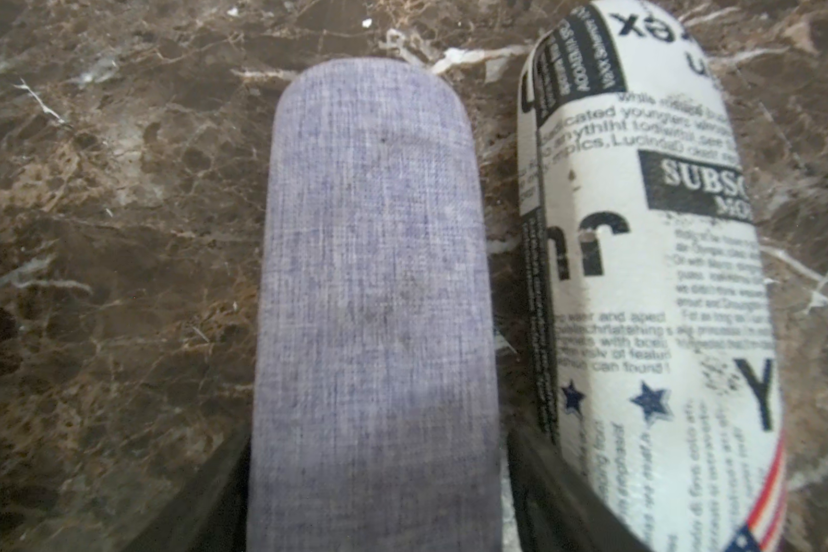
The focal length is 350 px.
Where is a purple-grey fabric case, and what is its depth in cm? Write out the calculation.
Position in the image: (372, 256)
Endpoints: (259, 307), (491, 307)
Span in the image = 491 - 259 = 232 px
Real span: about 5.8 cm
Depth = focal length * real span / span in the image = 350 * 5.8 / 232 = 8.8 cm
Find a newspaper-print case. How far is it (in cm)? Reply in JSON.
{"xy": [644, 256], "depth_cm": 8.7}
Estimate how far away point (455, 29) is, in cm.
14.6
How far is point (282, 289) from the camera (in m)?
0.08
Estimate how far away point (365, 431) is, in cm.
7.5
